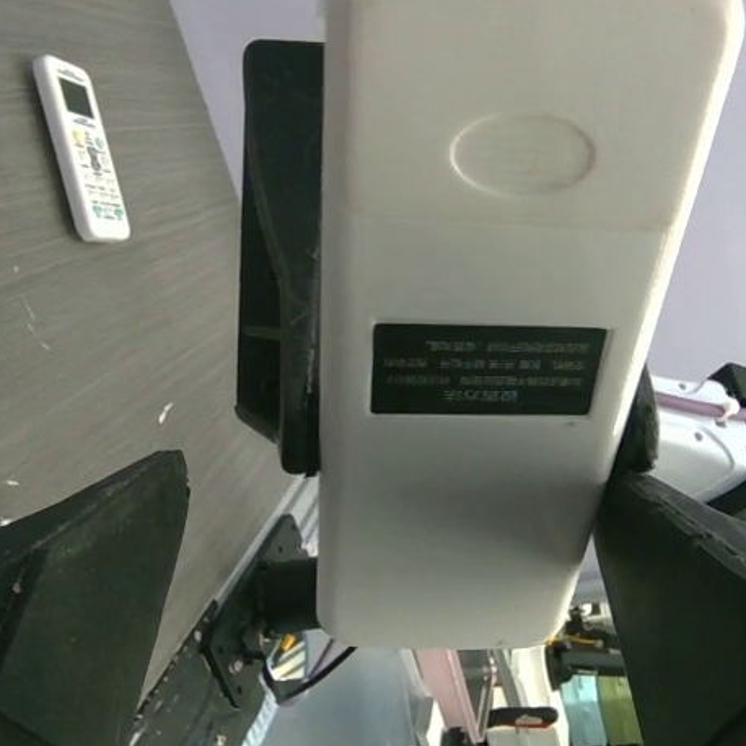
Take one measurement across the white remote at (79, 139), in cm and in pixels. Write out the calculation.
Actual span ≈ 13.4 cm
Endpoints: (57, 58), (107, 241)
Span in pixels = √((107 - 57)² + (241 - 58)²) = 190 px
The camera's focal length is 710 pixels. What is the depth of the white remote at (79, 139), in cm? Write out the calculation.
Depth = focal length × actual span / span in pixels = 710 × 13.4 / 190 = 50.1 cm
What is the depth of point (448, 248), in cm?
9.5
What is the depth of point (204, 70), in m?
0.768
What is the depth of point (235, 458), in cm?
65.8
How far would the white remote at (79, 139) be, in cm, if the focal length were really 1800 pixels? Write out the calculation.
Depth = focal length × actual span / span in pixels = 1800 × 13.4 / 190 = 126.9 cm
